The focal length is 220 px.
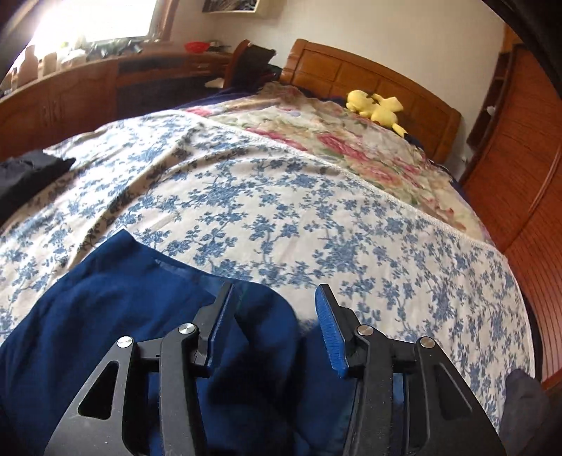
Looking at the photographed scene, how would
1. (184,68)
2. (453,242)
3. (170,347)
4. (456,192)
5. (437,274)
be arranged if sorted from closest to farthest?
(170,347), (437,274), (453,242), (456,192), (184,68)

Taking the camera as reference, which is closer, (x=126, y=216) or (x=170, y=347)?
(x=170, y=347)

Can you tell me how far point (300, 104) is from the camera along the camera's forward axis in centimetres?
113.2

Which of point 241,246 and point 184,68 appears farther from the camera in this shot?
point 184,68

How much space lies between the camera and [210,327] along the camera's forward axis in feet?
0.261

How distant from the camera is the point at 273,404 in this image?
0.140 m

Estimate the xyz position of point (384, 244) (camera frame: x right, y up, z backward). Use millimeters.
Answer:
(211, -24, -379)

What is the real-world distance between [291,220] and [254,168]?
16.4cm

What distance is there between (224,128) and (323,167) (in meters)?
0.325

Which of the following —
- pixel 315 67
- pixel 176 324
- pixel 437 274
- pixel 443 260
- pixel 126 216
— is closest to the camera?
pixel 176 324

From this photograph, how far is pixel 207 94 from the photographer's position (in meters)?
1.152

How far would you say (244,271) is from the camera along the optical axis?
267mm

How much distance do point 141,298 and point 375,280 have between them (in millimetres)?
320

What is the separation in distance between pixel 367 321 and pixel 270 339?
0.142 metres

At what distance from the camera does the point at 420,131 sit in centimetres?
123.7

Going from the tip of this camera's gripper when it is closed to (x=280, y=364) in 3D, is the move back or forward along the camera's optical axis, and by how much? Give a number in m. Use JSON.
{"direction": "forward", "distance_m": 0.044}

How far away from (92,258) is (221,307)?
0.208 m

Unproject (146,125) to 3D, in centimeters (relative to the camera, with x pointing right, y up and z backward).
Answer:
(-38.5, 32.1, -50.6)

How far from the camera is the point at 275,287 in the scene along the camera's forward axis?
0.261 meters

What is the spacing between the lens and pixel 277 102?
1.045 metres

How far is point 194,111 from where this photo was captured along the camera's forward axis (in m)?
0.688

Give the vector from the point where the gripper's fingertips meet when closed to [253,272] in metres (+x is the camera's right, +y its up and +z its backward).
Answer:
(-0.028, -0.014, -0.140)

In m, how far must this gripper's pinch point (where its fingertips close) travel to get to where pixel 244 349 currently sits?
0.078

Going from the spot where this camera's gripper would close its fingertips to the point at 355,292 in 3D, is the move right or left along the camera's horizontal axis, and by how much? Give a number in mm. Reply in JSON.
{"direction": "right", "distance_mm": 114}

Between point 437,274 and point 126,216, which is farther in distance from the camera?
point 437,274

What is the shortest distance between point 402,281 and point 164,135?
632 mm

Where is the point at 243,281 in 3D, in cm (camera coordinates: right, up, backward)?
(-3.5, -5.5, -23.7)
